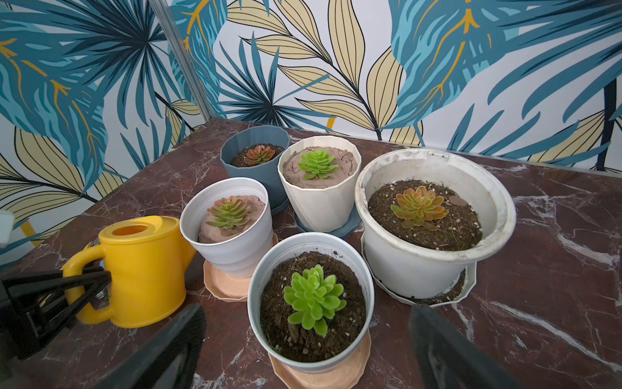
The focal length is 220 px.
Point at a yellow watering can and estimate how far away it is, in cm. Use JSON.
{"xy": [145, 252], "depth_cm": 28.6}
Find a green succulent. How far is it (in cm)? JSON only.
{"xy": [316, 159], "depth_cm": 35.6}
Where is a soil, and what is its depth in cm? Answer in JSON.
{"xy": [299, 343], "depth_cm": 21.7}
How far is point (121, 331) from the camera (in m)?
0.343
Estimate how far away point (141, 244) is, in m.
0.282
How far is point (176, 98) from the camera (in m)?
0.766
